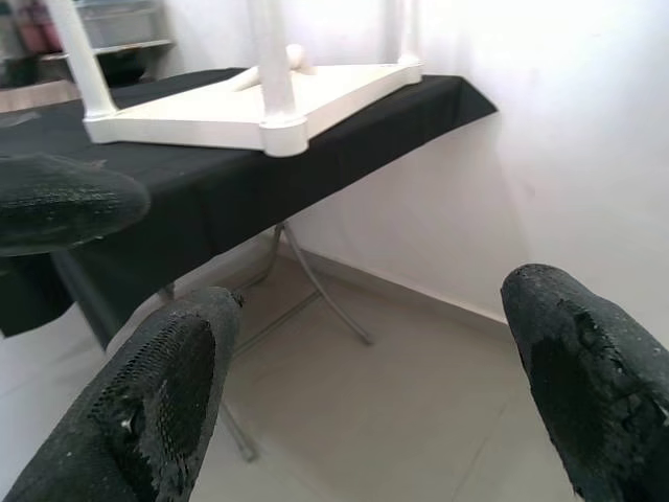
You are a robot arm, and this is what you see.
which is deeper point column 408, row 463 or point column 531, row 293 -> Point column 408, row 463
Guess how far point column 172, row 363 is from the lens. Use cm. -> 6.8 cm
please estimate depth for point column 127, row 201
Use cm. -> 12.7 cm
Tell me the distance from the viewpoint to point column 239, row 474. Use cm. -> 87.1 cm
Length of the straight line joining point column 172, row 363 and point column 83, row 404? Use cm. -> 1.3 cm
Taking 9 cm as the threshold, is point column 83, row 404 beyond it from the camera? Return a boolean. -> False
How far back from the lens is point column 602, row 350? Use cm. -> 6.5 cm
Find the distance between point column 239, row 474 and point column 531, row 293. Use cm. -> 93.8 cm
